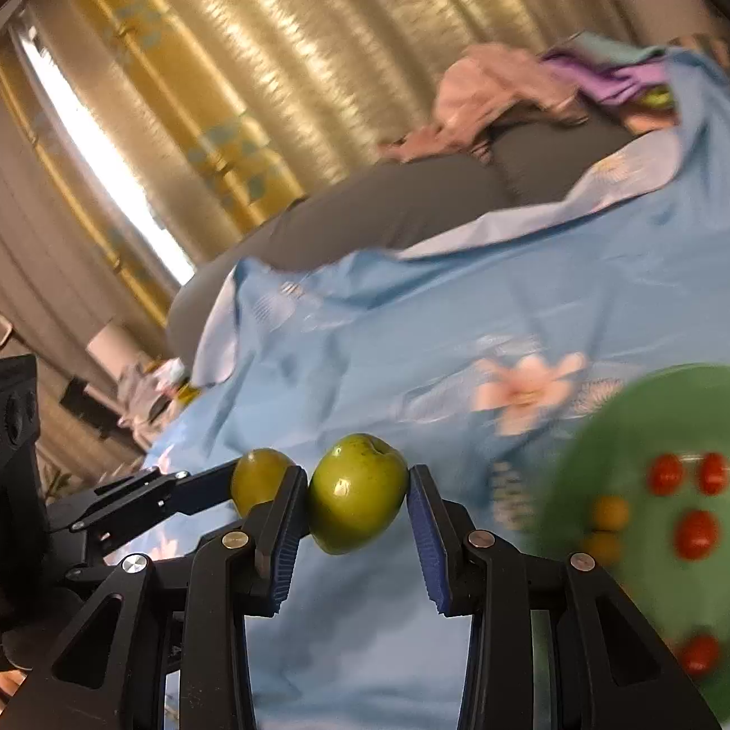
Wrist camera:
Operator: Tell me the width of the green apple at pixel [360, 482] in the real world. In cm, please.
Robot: 3 centimeters
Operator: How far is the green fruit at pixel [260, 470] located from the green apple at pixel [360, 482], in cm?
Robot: 6 centimeters
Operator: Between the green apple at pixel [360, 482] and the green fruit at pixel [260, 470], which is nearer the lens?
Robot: the green apple
